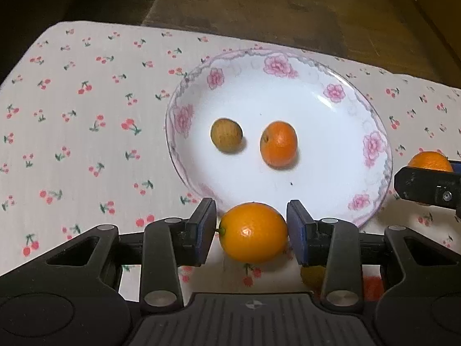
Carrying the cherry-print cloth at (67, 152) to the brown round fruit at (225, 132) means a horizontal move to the right in the frame.
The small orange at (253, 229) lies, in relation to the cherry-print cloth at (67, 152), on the right side of it in the image.
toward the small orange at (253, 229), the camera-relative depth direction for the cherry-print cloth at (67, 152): closer
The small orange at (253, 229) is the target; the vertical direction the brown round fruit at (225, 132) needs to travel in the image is down.
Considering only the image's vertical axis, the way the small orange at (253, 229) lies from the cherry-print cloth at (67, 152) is down.
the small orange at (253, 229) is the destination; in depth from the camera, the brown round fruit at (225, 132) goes closer
